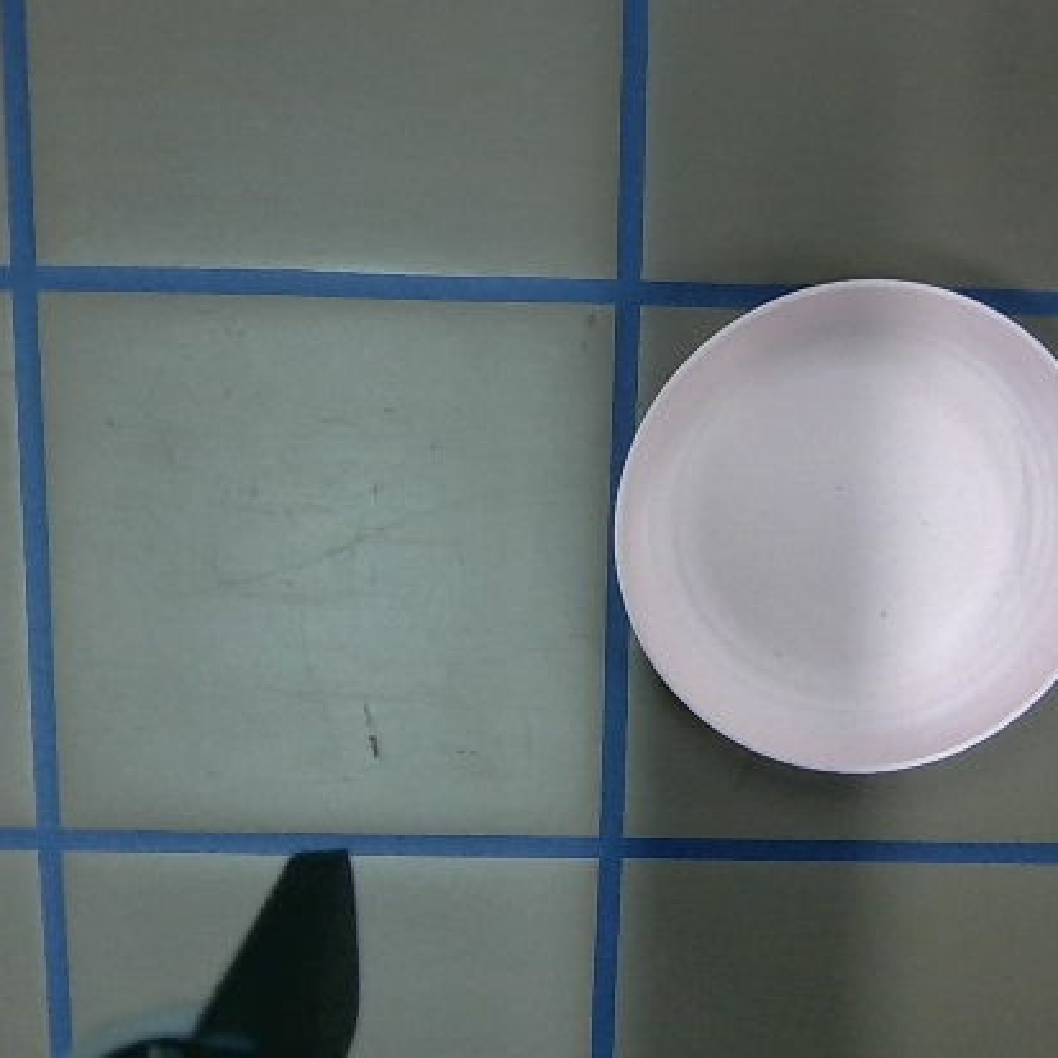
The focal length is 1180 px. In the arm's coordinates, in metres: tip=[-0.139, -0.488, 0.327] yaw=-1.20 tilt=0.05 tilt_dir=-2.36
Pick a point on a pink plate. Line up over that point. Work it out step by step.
Pink plate: at (869, 495)
Going straight down, the gripper lands at: (633, 476)
Gap right in the image ≈ 0.100 m
Gap up in the image ≈ -0.014 m
Image right, in the arm's axes = (cos(yaw), sin(yaw)) = (cos(-1.20), sin(-1.20)) = (0.362, -0.932)
Image up, in the arm's axes = (-sin(yaw), cos(yaw)) = (0.932, 0.362)
Move = gap right · image right + gap up · image up = 0.100 · (0.362, -0.932) + (-0.014) · (0.932, 0.362) = (0.023, -0.098) m
Target = tip + move = (-0.139, -0.488) + (0.023, -0.098) = (-0.116, -0.586) m
Distance to move = √(0.023² + (-0.098)²) = 0.101 m
Lined up before moving (within 0.02 m)? 0.101 ≥ 0.02, so no
